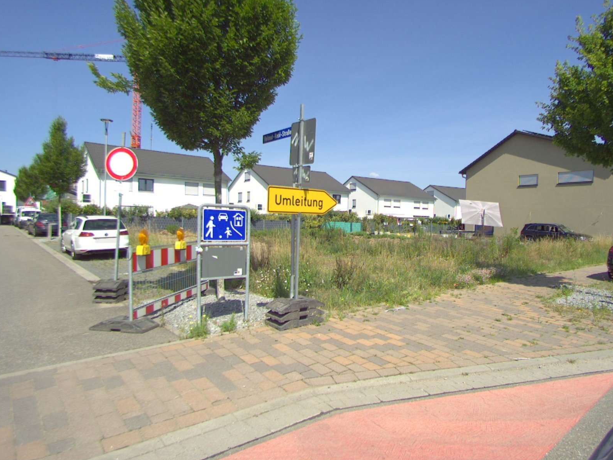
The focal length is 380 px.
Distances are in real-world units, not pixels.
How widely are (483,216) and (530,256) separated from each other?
18.9 metres

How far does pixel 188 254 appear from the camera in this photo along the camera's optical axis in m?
5.85

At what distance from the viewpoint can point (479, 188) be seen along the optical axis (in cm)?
3320

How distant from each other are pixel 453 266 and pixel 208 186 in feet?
130

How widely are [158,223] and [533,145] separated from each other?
97.7ft

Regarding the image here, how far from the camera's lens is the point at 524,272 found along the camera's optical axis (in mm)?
11058

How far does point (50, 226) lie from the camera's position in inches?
982

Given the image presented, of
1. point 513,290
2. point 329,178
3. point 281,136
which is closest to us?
point 281,136

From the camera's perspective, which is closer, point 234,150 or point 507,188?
point 234,150

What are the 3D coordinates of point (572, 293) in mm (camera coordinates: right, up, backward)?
(5633, -1299, -7889)

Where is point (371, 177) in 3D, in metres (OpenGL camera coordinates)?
(11.55, 8.94, -67.66)

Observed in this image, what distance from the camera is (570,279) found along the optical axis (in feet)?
32.3

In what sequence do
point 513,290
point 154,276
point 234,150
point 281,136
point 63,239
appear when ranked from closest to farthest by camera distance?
point 234,150
point 281,136
point 513,290
point 154,276
point 63,239

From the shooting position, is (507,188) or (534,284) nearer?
(534,284)

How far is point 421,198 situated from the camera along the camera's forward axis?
6649 centimetres

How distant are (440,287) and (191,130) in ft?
19.0

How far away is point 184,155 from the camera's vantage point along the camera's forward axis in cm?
5012

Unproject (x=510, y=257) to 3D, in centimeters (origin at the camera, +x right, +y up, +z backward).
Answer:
(682, -88, -1249)

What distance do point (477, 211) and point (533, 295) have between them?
81.1ft

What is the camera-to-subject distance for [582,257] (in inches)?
583

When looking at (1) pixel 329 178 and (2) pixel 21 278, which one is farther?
(1) pixel 329 178

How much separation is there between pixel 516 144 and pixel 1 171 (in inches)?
2478

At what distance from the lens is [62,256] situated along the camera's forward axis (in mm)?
14145
